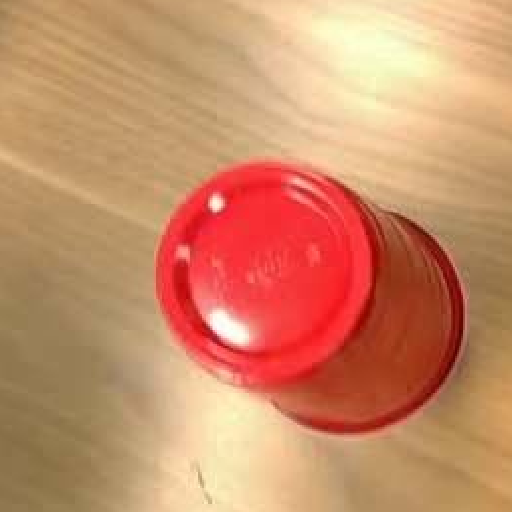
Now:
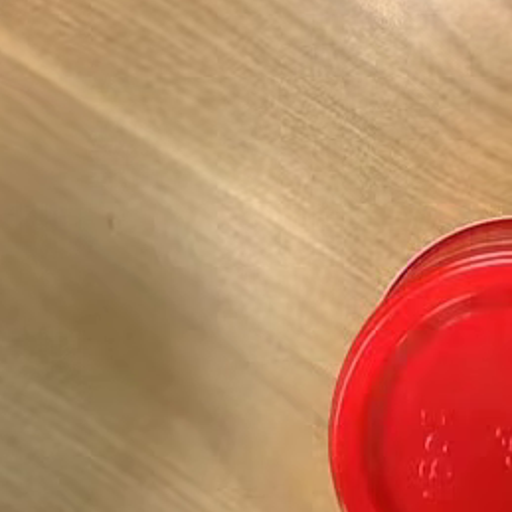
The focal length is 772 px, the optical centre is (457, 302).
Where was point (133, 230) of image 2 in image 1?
[65, 255]
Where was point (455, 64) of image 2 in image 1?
[283, 110]
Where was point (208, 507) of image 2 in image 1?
[134, 451]
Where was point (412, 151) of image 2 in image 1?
hidden
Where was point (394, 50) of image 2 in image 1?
[240, 106]
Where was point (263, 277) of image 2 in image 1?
hidden
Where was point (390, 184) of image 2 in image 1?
hidden
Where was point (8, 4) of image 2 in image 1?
out of view
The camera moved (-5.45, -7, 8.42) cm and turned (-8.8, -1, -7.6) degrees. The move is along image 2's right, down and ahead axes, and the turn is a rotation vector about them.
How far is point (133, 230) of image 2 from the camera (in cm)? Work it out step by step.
Match in image 1: (65, 255)
Lens distortion: small
Without the rotation = (65, 255) rotated by (8.8, 1, 7.6) degrees = (89, 83)
Disparity in y = 83 - 230 = -147 px
Pixels from centre = 83 - 302 = -219 px
Depth = (focal length * move down - pixels from centre * move ahead) / disparity = (772 * (-7) - (-219) * 8.42) / (-147) = (-5404 - (-1843.98)) / (-147) = -3560.02 / (-147) = 24.2 cm
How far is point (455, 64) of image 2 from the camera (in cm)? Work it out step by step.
Match in image 1: (283, 110)
Lens distortion: small
Without the rotation = (283, 110) rotated by (8.8, 1, 7.6) degrees = (324, -43)
Disparity in x = 324 - 455 = -131 px
Pixels from centre = 324 - 457 = -133 px
Depth = (focal length * move right - pixels from centre * move ahead) / disparity = (772 * (-5.45) - (-133) * 8.42) / (-131) = (-4207.4 - (-1119.86)) / (-131) = -3087.54 / (-131) = 23.6 cm
